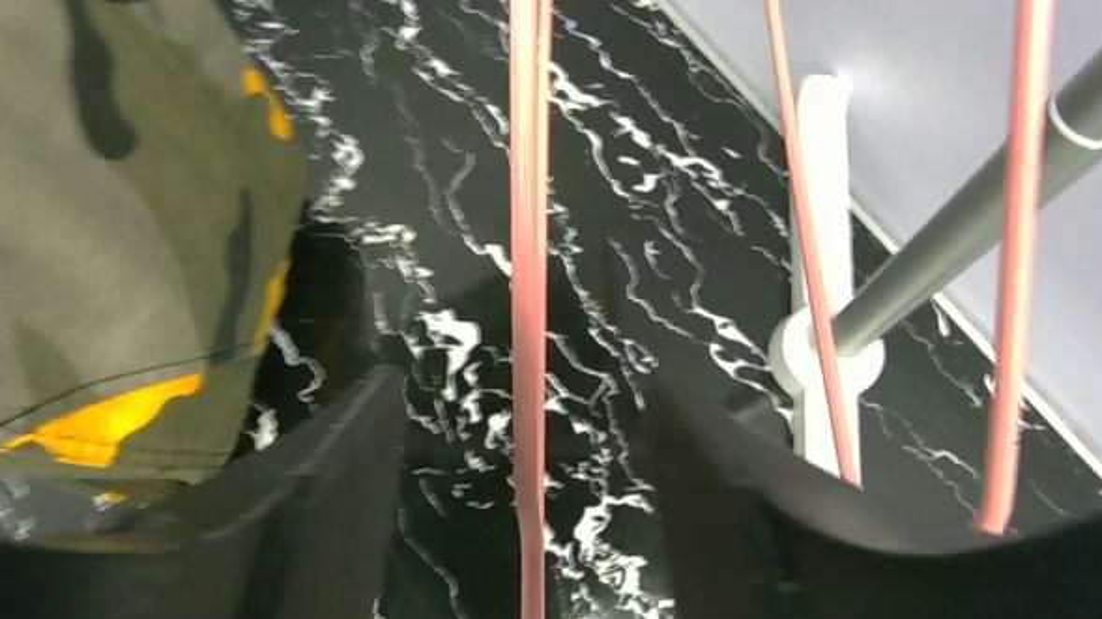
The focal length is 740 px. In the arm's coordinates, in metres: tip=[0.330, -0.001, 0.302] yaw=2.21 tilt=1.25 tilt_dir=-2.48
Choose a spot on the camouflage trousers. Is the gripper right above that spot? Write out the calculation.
Camouflage trousers: at (115, 163)
Where the gripper would land: (563, 514)
Gap right in the picture ≈ -0.170 m
Gap up in the picture ≈ 0.119 m
Picture right, in the arm's axes = (cos(yaw), sin(yaw)) = (cos(2.21), sin(2.21)) = (-0.597, 0.803)
Picture up, in the arm's axes = (-sin(yaw), cos(yaw)) = (-0.803, -0.597)
Move = gap right × picture right + gap up × picture up = -0.170 × (-0.597, 0.803) + 0.119 × (-0.803, -0.597) = (0.006, -0.208) m
Goal = tip + move = (0.330, -0.001) + (0.006, -0.208) = (0.336, -0.209) m
Distance to move = √(0.006² + (-0.208)²) = 0.208 m
Lined up (within 0.02 m)? 0.208 ≥ 0.02, so no
